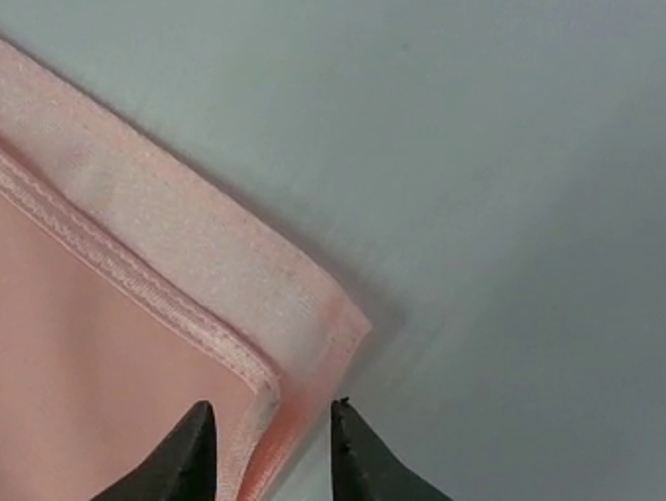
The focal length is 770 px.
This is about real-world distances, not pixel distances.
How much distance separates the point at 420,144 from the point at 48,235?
0.292 ft

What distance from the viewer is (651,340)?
173 mm

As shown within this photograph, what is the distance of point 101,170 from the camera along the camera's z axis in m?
0.178

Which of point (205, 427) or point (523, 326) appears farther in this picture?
point (523, 326)

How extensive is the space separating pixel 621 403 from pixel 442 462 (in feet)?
0.137

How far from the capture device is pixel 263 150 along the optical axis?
17.6 centimetres

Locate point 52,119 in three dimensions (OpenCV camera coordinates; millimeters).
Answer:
(-66, -31, 178)

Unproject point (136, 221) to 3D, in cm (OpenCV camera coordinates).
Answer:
(-4.6, -0.7, 17.8)

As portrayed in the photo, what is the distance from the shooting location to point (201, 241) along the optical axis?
177mm

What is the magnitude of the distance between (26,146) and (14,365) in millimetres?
53

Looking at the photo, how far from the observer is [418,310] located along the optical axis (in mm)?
175

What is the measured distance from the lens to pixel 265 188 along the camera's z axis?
176 millimetres

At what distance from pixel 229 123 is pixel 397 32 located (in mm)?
42

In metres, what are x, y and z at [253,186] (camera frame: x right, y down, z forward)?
(-0.018, -0.014, 0.176)

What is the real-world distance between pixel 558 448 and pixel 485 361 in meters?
0.026

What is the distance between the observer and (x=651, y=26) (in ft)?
0.558

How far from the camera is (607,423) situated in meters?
0.174

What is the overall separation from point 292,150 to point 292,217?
0.049 ft

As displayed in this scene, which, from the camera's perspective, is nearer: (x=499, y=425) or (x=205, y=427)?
(x=205, y=427)

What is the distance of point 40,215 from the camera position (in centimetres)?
17.9

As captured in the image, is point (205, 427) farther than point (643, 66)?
No
